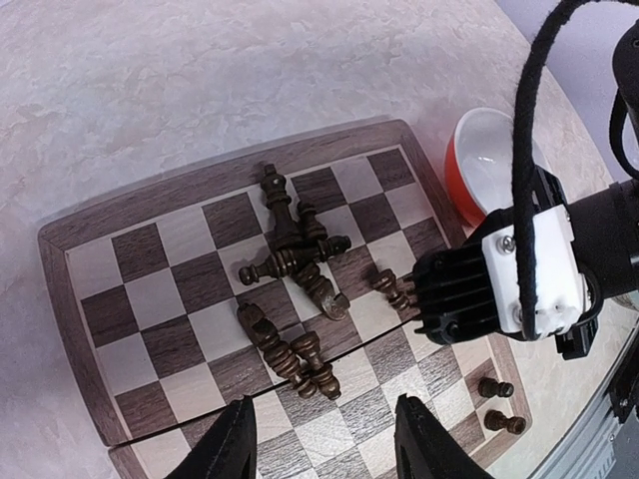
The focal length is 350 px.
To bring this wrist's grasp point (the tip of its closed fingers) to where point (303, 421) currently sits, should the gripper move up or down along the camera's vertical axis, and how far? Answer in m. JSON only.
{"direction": "down", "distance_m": 0.058}

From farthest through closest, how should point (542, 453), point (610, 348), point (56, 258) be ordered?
point (610, 348)
point (542, 453)
point (56, 258)

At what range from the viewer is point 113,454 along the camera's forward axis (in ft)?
0.51

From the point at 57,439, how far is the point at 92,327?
0.10 m

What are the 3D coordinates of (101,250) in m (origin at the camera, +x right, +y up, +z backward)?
(-0.133, -0.007, -0.186)

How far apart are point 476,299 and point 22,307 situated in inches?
10.70

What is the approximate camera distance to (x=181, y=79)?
0.26m

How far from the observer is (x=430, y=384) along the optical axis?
22.1 cm

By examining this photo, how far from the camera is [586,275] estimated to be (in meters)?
0.13

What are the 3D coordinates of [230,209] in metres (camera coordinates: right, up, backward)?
(-0.057, 0.019, -0.216)

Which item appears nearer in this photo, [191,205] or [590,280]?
[590,280]

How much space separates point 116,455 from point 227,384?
0.09 m

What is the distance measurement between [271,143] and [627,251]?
24.4cm

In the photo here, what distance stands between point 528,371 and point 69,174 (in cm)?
42.3

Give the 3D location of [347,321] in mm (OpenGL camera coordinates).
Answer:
(17, -51, -217)

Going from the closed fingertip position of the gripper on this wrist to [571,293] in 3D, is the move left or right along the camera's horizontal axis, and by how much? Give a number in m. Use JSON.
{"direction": "right", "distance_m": 0.098}

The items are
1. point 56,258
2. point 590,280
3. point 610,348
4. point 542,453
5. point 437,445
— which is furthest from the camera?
point 610,348

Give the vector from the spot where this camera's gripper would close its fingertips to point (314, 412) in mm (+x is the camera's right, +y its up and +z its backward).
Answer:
(-5, -53, -102)

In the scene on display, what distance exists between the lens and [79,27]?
0.24 meters

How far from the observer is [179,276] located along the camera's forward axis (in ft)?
0.65

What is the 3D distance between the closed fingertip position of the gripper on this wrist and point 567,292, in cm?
10.2

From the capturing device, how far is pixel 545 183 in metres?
0.15

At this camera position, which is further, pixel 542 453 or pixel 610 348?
pixel 610 348

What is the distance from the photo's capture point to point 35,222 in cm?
19.8

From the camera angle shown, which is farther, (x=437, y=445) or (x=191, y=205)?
(x=191, y=205)

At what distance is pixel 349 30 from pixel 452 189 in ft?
0.67

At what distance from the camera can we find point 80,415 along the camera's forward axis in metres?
0.18
